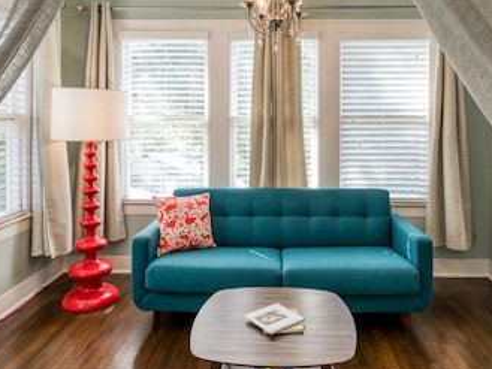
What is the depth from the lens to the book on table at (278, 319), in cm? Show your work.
Edge pixels: (247, 322), (303, 316)
Actual size parallel to the image plane ~ 24.6 cm
Size in pixels = sqrt((303 - 247)**2 + (322 - 316)**2) = 56 px
Focal length ~ 440 px
Distance = focal length * actual size / size in pixels = 440 * 24.6 / 56 = 193.3 cm
